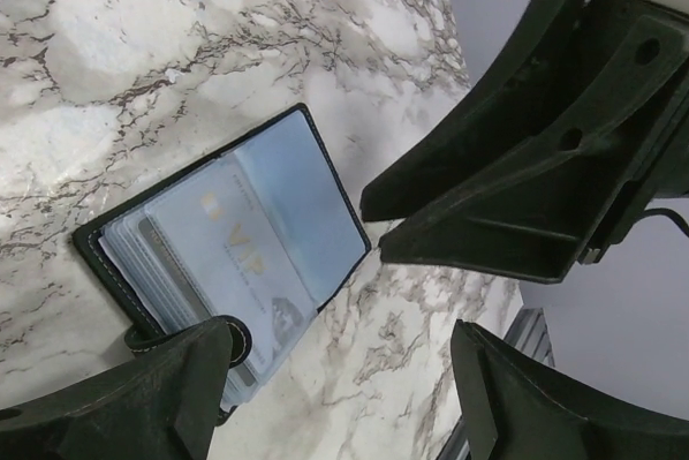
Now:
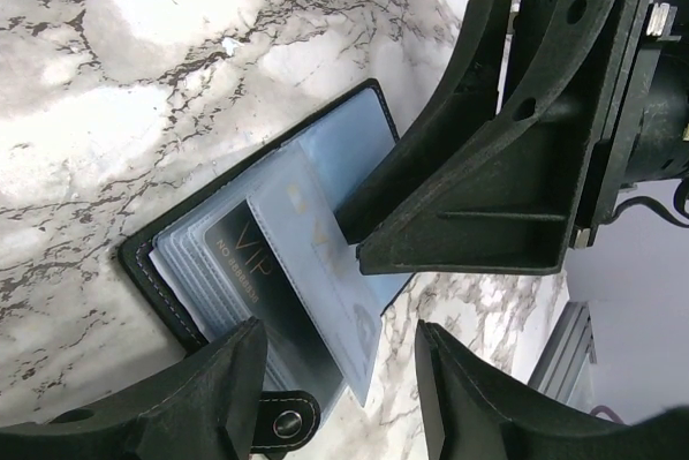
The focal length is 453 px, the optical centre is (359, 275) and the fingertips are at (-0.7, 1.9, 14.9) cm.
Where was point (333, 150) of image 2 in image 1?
[266, 161]
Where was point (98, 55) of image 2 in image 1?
[57, 82]
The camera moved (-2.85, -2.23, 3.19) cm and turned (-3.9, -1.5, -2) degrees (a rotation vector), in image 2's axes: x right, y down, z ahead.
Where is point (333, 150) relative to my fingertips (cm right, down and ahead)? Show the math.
Same point in image 1: (266, 161)
Lens distortion: small
Without the rotation = (266, 161) rotated by (3.9, 1.5, 2) degrees = (281, 125)
Shift in x = 281 - 333 = -52 px
Pixels from centre = 281 - 359 = -78 px
Depth = (focal length * move right - pixels from centre * move ahead) / shift = (453 * (-2.85) - (-78) * 3.19) / (-52) = (-1291.05 - (-248.82)) / (-52) = -1042.23 / (-52) = 20.0 cm
Right of the camera = (x - centre x) * depth / focal length = (333 - 359) * 20.0 / 453 = -1.1 cm
Down from the camera = (y - centre y) * depth / focal length = (150 - 275) * 20.0 / 453 = -5.5 cm
Offset = (right, down, depth) - fingertips = (-1.1, -5.5, 20.0) - (-0.7, 1.9, 14.9) = (-0.4, -7.4, 5.1) cm
If I closed now, would that point be between the fingertips? no
